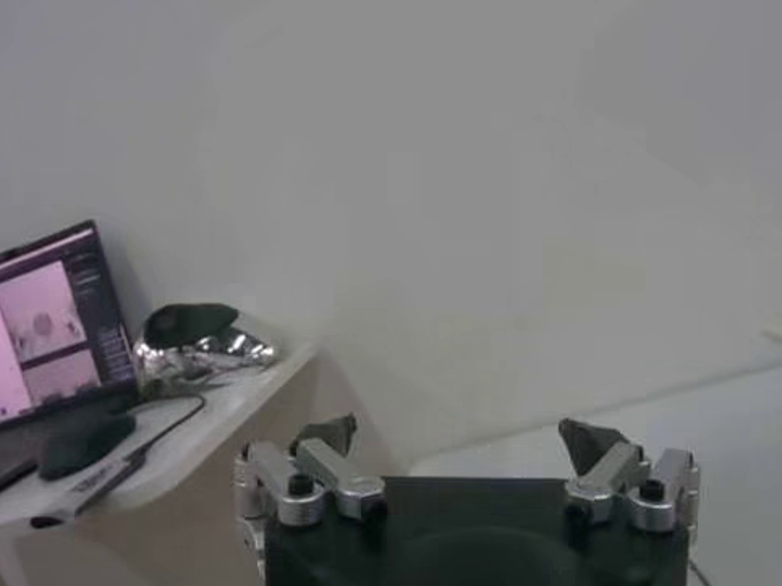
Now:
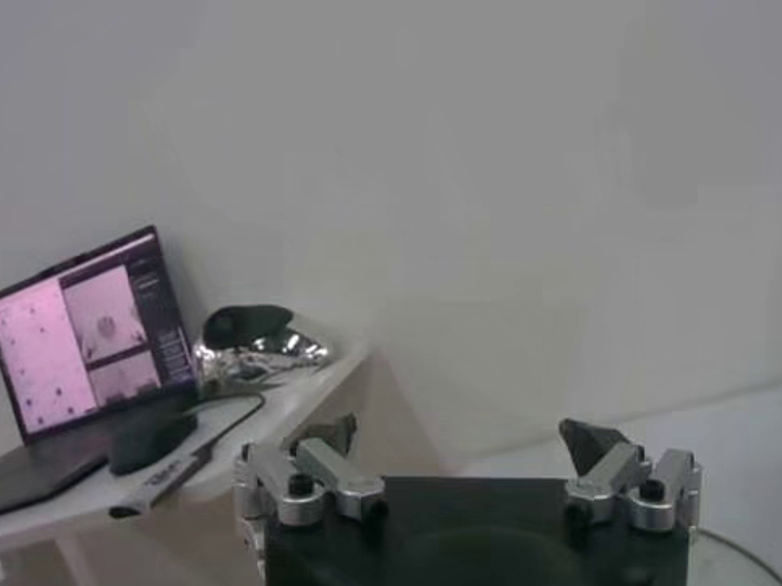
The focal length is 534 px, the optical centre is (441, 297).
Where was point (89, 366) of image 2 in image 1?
[24, 365]
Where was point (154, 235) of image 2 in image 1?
[93, 230]
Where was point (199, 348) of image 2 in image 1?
[141, 347]
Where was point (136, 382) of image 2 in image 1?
[75, 382]
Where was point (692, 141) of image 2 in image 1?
[633, 148]
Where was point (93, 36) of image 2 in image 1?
[24, 19]
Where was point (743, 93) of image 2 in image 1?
[682, 102]
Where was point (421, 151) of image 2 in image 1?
[370, 150]
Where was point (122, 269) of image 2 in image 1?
[58, 265]
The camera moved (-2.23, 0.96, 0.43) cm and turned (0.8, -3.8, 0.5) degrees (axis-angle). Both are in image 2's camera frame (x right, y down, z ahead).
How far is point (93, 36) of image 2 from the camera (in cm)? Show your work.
Match in image 1: (24, 19)
Lens distortion: small
With the camera's turn undone = (24, 19) rotated by (-0.8, 3.8, -0.5) degrees = (79, 45)
Shift in x = 79 − 93 = -14 px
Pixels from centre = 79 − 441 = -362 px
Depth = (focal length × move right − pixels from centre × move ahead) ÷ shift = (534 × (-2.23) − (-362) × 0.43) ÷ (-14) = (-1190.82 − (-155.66)) ÷ (-14) = -1035.16 ÷ (-14) = 73.9 cm
